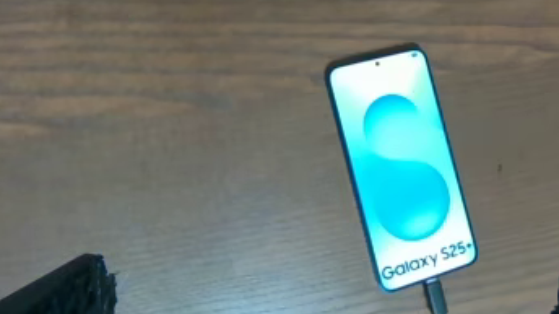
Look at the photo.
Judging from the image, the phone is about 16.1 cm long.
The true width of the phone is 7.4 cm.
